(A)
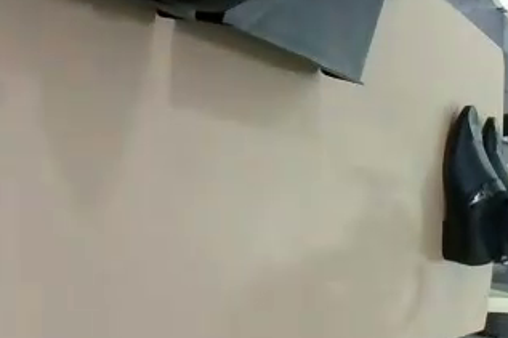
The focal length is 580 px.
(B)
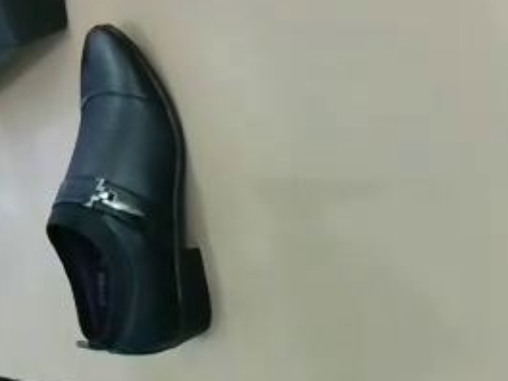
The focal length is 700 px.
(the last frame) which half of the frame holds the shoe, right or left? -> left
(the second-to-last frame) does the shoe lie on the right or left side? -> right
